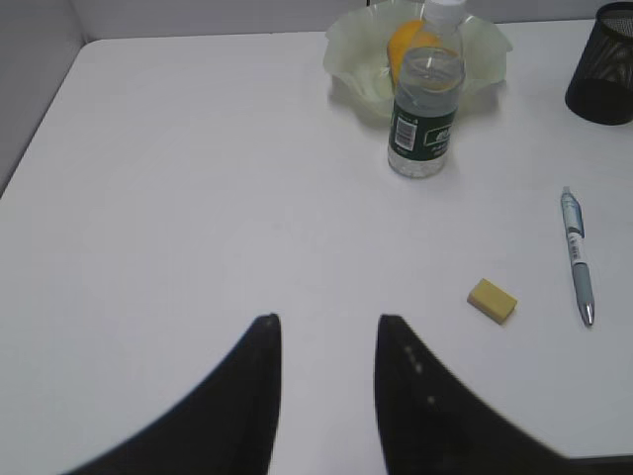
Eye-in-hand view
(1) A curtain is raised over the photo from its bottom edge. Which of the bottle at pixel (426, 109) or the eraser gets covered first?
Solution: the eraser
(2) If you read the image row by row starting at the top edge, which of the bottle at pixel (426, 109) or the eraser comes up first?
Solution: the bottle
